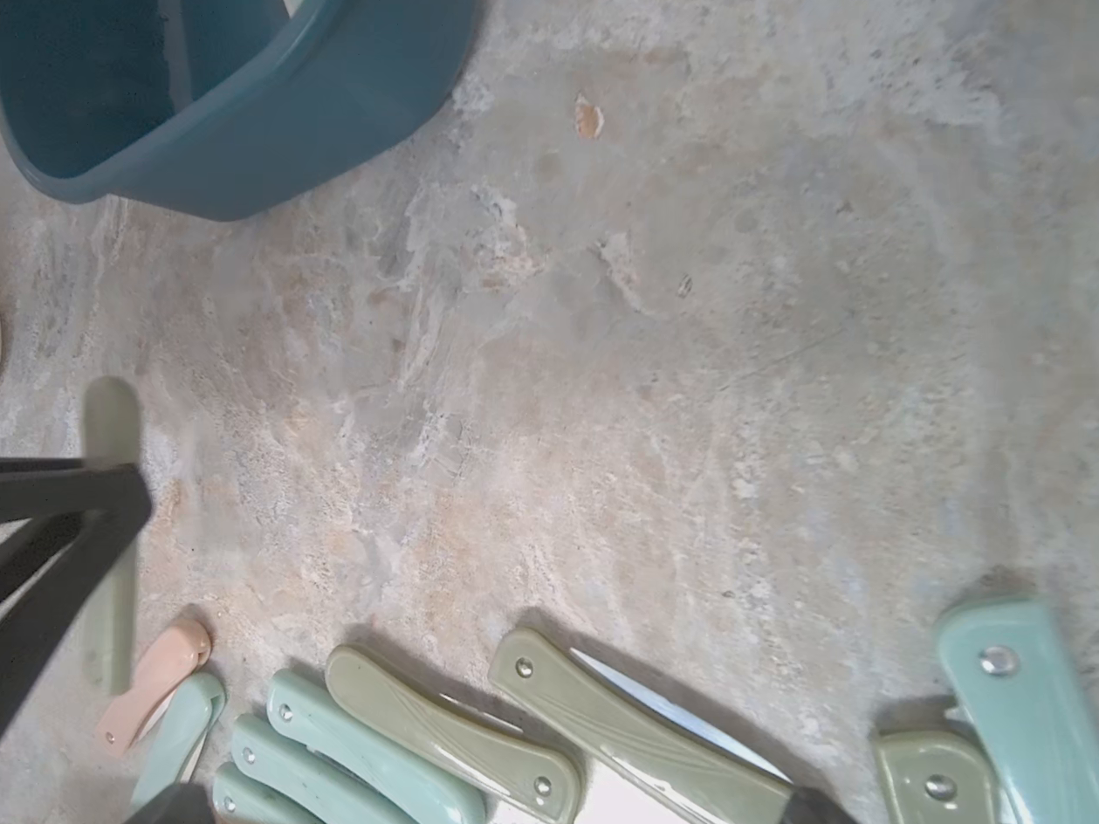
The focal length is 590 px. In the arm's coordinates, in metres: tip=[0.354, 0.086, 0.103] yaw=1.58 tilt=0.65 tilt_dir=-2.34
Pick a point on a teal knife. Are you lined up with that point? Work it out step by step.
Teal knife: pixel (441, 802)
Spot straight below the gripper: (639, 649)
Offset right in the picture ≈ -0.065 m
Offset up in the picture ≈ -0.056 m
Picture right, in the arm's axes = (cos(yaw), sin(yaw)) = (cos(1.58), sin(1.58)) = (-0.009, 1.000)
Picture up, in the arm's axes = (-sin(yaw), cos(yaw)) = (-1.000, -0.009)
Move = offset right × picture right + offset up × picture up = -0.065 × (-0.009, 1.000) + (-0.056) × (-1.000, -0.009) = (0.057, -0.064) m
Goal = tip + move = (0.354, 0.086) + (0.057, -0.064) = (0.411, 0.022) m
Length of the move = √(0.057² + (-0.064)²) = 0.086 m
Lined up (within 0.02 m)? 0.086 ≥ 0.02, so no
